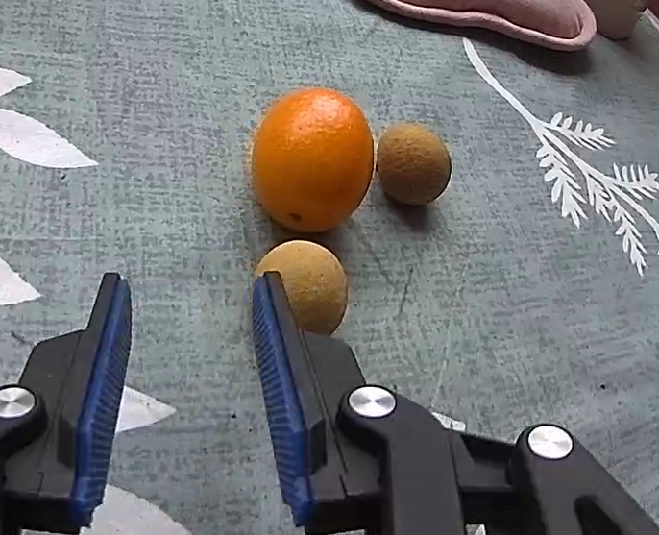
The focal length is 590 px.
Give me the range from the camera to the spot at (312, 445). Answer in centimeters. 7.8
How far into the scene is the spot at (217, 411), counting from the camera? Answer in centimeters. 14.4
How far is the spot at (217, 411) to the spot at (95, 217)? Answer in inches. 2.6
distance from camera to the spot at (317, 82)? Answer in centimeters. 22.2
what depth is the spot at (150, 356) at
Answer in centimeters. 14.5
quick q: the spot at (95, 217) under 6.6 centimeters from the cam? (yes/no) no
